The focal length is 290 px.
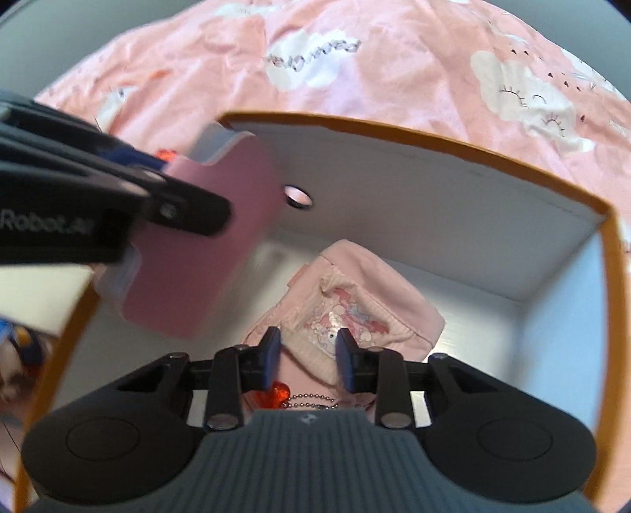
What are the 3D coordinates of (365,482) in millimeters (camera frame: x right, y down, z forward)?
(9, 37, 38)

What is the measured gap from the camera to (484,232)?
6.18 inches

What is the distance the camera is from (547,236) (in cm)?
13.2

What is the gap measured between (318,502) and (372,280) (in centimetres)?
12.2

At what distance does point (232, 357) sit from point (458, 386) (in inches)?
2.60

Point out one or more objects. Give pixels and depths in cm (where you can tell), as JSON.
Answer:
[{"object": "pink pouch", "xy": [355, 300]}, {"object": "box", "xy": [434, 138], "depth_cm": 12.6}, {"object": "bedspread", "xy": [394, 59]}]

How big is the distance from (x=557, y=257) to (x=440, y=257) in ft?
0.28

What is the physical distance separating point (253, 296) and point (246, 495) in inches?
7.41

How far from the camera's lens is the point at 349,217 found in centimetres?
20.3

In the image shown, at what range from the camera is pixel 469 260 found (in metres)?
0.18

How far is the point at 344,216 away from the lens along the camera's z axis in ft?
0.67

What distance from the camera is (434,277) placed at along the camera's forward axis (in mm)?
208

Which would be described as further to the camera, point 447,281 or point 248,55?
point 248,55

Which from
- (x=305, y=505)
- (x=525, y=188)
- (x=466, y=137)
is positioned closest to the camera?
(x=305, y=505)

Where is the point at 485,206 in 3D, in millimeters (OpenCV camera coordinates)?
(98, -31, 142)

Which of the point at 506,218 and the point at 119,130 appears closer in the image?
the point at 506,218

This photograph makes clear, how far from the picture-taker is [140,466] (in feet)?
0.12

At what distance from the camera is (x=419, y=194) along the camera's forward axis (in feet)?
0.52
